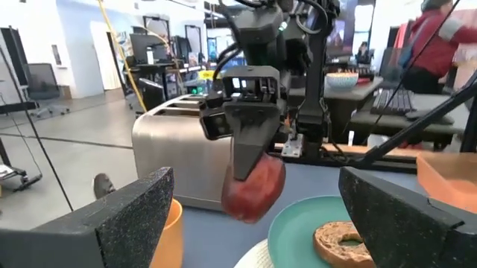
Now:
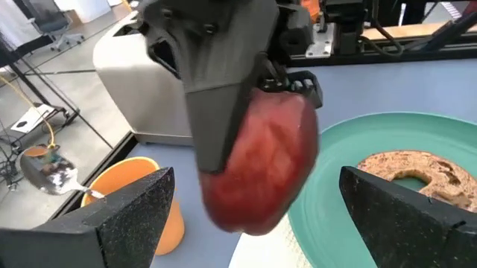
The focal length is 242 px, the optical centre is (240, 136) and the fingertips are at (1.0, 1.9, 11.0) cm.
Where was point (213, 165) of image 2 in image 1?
[242, 176]
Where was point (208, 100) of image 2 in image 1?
[246, 149]
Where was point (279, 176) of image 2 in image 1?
[267, 190]
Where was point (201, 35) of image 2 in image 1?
[244, 123]
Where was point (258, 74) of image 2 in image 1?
[268, 145]
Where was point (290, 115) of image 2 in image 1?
[277, 165]
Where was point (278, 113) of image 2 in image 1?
[272, 163]
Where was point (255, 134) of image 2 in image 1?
[262, 169]
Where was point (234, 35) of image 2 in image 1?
[263, 127]
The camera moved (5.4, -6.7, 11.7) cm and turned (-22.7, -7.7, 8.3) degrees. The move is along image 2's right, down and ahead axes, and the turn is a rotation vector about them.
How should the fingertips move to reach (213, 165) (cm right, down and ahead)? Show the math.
Match in image 1: (242, 176)
Lens distortion: small
With the camera's turn undone = (242, 176) rotated by (22.7, 7.7, -8.3) degrees = (274, 76)
Parallax in y = 76 - 165 = -89 px
Pixels from centre = 76 - 136 = -60 px
Depth = (focal length * move down - pixels from centre * move ahead) / parallax = (242 * (-6.7) - (-60) * 11.7) / (-89) = (-1621.4 - (-702)) / (-89) = -919.4 / (-89) = 10.3 cm
Right of the camera = (x - centre x) * depth / focal length = (213 - 240) * 10.3 / 242 = -1.1 cm
Down from the camera = (y - centre y) * depth / focal length = (165 - 136) * 10.3 / 242 = 1.2 cm
Offset = (right, down, depth) - fingertips = (-1.1, 1.2, 10.3) - (1.0, 1.9, 11.0) = (-2.1, -0.7, -0.7) cm
Between the fingers? maybe
